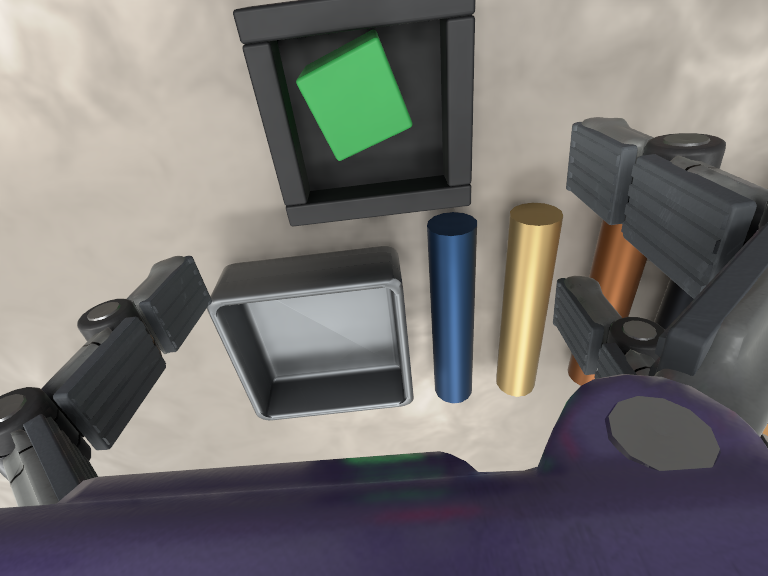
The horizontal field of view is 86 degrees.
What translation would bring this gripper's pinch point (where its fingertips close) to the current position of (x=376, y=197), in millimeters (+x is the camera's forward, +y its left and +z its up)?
(116, 2, 47)

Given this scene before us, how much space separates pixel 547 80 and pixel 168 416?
45.8cm

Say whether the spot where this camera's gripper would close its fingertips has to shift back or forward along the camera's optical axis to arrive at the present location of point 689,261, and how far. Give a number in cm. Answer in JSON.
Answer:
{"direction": "back", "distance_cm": 7.0}

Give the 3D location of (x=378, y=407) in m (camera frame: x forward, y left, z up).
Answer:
(0.363, 0.005, -0.105)

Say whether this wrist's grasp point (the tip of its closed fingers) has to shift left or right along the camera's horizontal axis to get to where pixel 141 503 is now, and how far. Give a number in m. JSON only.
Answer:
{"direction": "left", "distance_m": 0.017}

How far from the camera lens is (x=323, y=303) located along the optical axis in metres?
0.34

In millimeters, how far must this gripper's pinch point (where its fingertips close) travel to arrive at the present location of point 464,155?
134

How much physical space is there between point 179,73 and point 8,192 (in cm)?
15.5

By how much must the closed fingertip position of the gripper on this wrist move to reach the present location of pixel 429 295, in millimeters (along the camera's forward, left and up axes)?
(208, -42, -17)

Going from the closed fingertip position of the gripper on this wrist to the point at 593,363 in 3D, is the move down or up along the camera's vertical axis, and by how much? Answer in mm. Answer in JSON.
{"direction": "down", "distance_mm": 35}

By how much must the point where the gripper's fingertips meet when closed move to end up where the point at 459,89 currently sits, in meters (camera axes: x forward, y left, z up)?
(0.080, -0.045, 0.098)

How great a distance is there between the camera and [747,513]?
2.6 centimetres

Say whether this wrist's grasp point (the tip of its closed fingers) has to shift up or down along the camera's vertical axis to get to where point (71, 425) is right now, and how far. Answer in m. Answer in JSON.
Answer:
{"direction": "down", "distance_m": 0.044}

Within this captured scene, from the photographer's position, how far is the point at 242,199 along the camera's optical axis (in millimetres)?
295

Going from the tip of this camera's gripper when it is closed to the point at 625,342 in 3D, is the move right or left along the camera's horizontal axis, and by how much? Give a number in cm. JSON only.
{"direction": "right", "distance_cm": 7.2}

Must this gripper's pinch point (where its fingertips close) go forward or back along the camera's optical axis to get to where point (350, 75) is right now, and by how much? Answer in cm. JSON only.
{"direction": "forward", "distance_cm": 5.4}

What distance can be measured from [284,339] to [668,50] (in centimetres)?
34.4

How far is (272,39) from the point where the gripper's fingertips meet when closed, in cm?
14.2

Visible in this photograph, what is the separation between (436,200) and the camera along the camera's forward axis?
26.5 centimetres

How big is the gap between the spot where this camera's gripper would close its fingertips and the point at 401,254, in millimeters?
184
